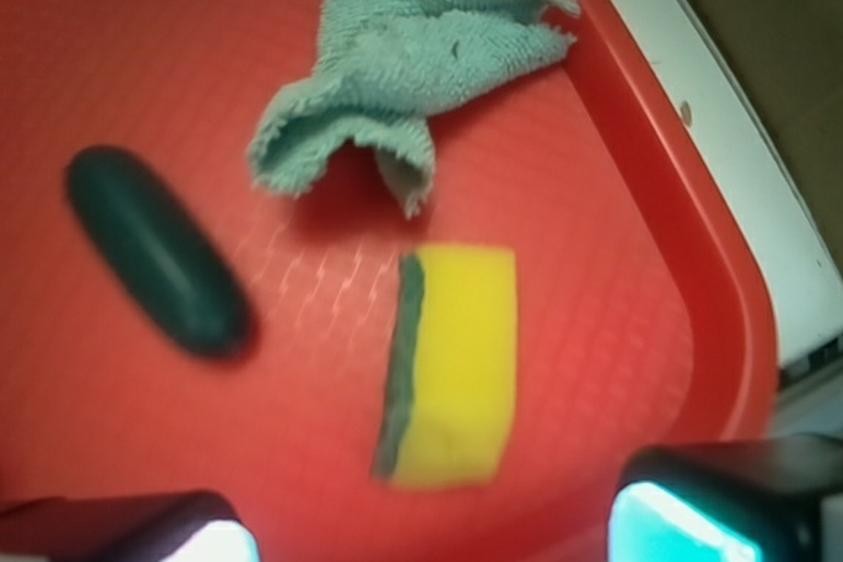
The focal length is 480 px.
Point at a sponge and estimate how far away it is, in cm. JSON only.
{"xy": [455, 342], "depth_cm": 10.8}
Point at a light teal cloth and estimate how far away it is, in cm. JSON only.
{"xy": [415, 41], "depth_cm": 12.6}
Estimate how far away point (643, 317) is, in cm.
14.7
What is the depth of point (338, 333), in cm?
13.8
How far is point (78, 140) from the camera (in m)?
0.14
